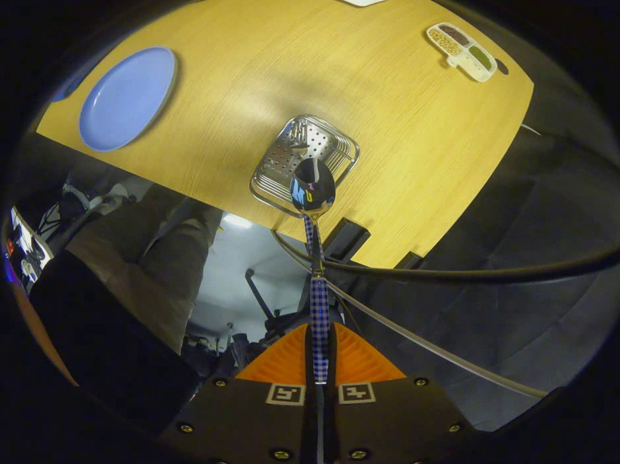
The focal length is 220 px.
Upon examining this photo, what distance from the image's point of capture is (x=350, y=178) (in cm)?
30.7

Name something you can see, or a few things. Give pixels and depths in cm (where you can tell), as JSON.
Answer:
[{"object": "dark cable", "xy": [490, 273]}, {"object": "blue plate", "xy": [127, 98]}, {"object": "white divided dish", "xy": [462, 51]}, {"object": "wooden table", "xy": [357, 75]}, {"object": "spoon", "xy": [313, 187], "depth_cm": 18.7}, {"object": "wire cutlery holder", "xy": [275, 187]}]

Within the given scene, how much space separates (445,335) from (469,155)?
0.715 metres

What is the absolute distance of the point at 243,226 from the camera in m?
1.126

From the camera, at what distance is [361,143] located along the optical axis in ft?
0.907

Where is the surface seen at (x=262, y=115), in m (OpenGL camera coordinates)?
(-0.064, 0.173, -0.239)

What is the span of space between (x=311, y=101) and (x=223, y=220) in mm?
964

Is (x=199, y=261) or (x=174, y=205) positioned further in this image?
(x=174, y=205)

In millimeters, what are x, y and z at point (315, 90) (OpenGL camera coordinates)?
(3, 212, -225)

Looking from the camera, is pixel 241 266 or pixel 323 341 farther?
pixel 241 266

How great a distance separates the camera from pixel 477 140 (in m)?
0.274

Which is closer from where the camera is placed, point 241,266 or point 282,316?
point 282,316

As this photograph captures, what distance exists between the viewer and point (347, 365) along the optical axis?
8.4 centimetres

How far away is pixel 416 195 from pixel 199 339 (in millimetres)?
1870

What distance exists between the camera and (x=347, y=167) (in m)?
0.293

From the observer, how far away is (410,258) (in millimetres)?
406

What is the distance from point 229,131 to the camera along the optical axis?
9.65 inches

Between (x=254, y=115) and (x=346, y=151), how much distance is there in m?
0.136
